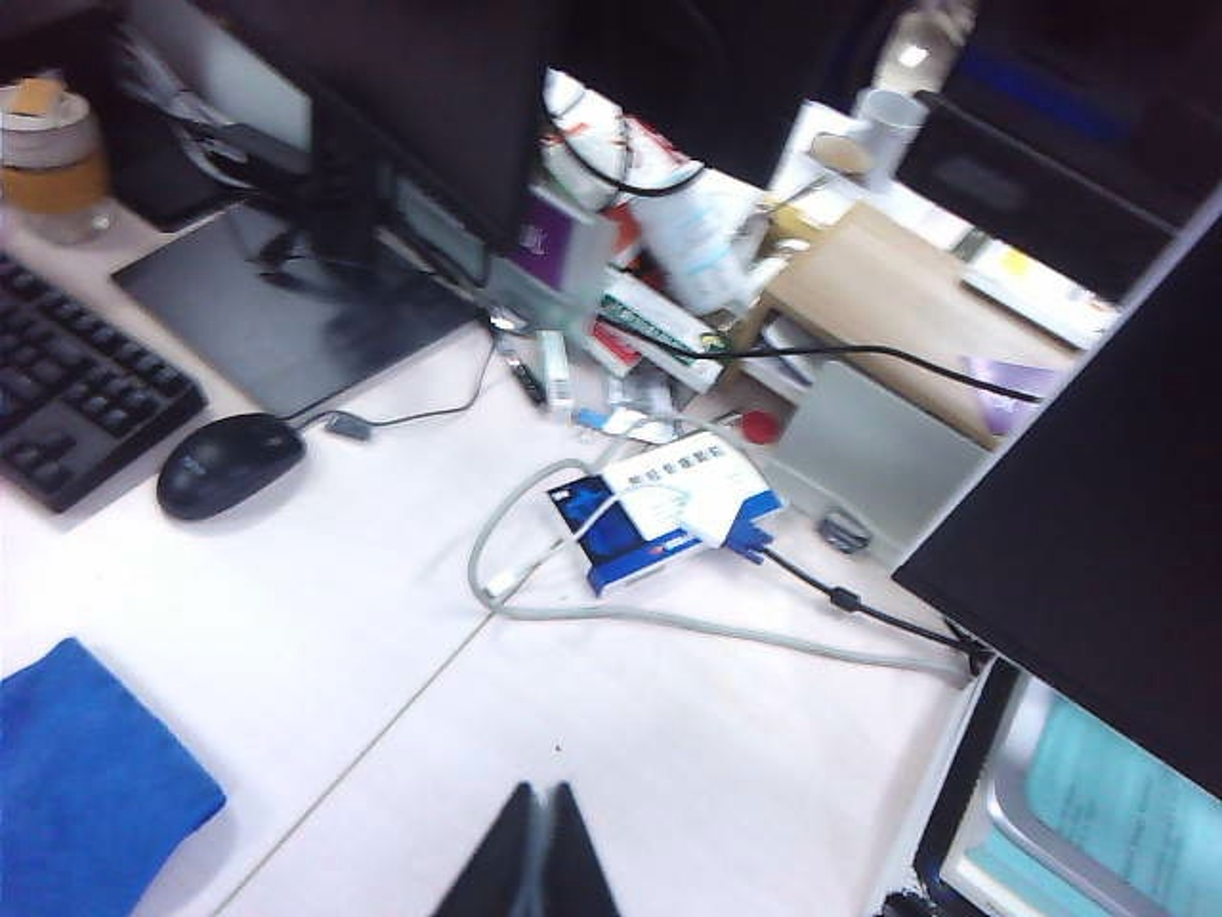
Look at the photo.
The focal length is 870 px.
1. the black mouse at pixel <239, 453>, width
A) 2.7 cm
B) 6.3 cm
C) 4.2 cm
B)
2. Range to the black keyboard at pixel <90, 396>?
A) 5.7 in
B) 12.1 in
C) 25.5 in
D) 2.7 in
C)
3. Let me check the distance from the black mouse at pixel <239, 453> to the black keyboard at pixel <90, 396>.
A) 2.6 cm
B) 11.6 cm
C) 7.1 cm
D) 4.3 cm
B)
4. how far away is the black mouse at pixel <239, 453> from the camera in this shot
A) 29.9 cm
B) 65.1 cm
B)
